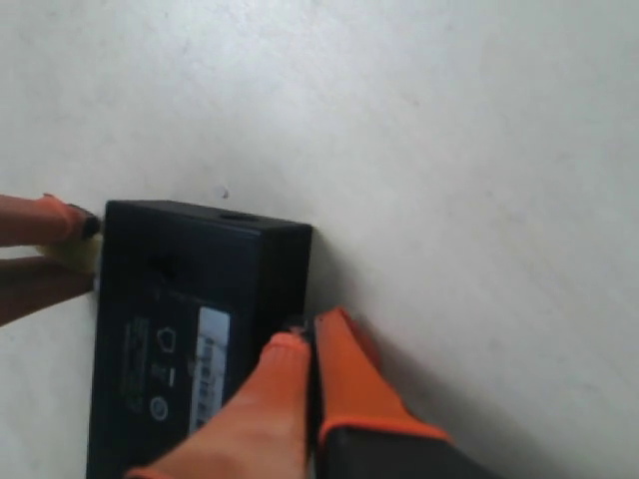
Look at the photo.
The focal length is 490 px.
<question>What translation of the gripper, in its own frame, lands the fingertips on the black box at (201, 281)? Reply in plain English.</question>
<answer>Move the gripper 2.5 centimetres to the left, 2.1 centimetres up and 0.5 centimetres back.</answer>
